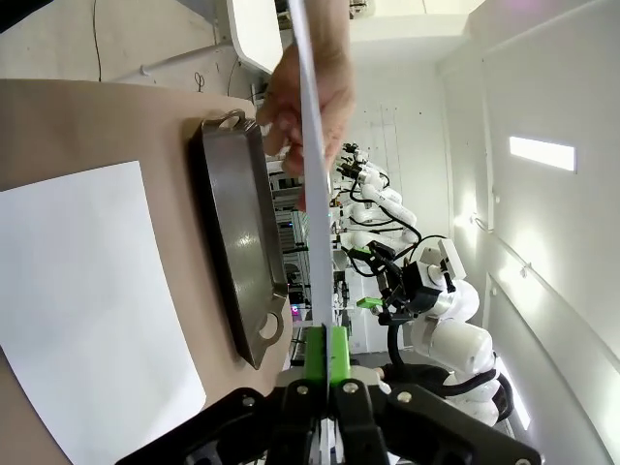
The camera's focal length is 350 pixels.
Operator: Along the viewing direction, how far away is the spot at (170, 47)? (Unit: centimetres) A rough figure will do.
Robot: 191 centimetres
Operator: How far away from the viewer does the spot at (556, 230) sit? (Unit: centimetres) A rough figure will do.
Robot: 241 centimetres
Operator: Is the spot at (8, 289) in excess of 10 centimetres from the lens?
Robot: Yes
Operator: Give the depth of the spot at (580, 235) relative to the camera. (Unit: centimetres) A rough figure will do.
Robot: 207 centimetres
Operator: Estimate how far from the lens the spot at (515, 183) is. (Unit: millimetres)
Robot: 3043 millimetres
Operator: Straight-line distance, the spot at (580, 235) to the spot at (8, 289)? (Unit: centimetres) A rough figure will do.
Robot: 293 centimetres
